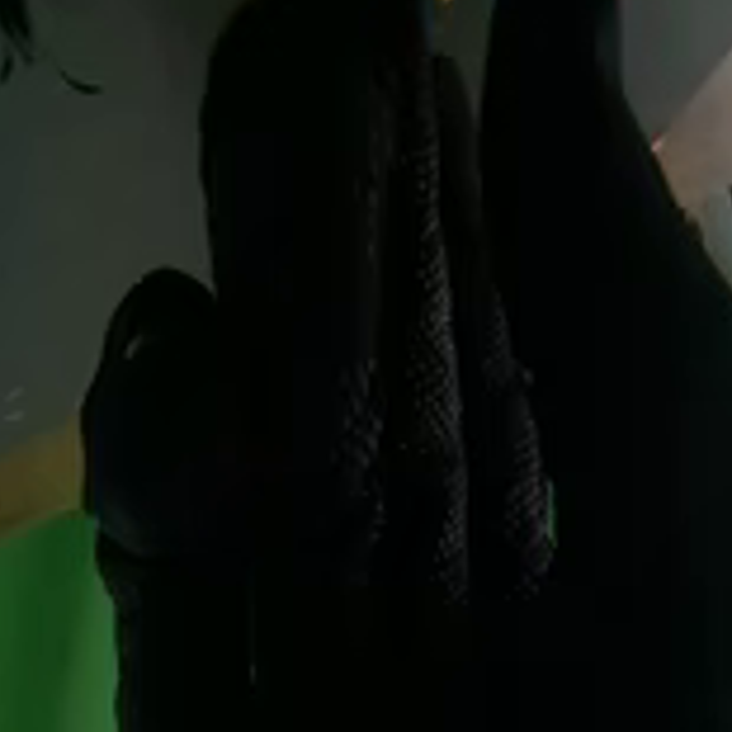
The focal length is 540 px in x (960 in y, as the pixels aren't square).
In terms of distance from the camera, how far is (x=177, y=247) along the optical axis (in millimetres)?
208

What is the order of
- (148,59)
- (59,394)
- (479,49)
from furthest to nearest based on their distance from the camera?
(59,394), (479,49), (148,59)

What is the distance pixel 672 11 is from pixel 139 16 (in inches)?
8.11

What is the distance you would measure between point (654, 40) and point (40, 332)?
262 millimetres

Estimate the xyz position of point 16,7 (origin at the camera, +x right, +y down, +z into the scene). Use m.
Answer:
(-0.075, -0.044, 0.115)

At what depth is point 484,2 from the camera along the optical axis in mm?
168

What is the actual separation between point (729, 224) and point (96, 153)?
9.062 ft

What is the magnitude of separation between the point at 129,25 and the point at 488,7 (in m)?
0.108

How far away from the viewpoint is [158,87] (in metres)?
0.146

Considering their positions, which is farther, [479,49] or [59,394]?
[59,394]

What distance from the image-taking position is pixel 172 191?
0.587ft

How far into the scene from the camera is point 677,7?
21.5 cm

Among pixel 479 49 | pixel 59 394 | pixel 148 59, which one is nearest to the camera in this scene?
pixel 148 59

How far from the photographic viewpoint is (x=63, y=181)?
0.513 ft

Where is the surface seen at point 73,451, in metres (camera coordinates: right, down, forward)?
(-0.169, 0.028, 0.310)

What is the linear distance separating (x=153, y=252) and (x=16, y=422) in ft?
0.339

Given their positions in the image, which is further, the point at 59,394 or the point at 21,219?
the point at 59,394

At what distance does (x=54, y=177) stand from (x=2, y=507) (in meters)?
0.236

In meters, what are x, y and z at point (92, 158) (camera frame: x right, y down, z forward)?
(-0.079, -0.034, 0.154)

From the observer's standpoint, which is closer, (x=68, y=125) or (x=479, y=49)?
(x=68, y=125)

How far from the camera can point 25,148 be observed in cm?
14.2

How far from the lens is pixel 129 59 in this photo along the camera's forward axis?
0.136m

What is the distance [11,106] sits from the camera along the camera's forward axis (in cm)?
13.0
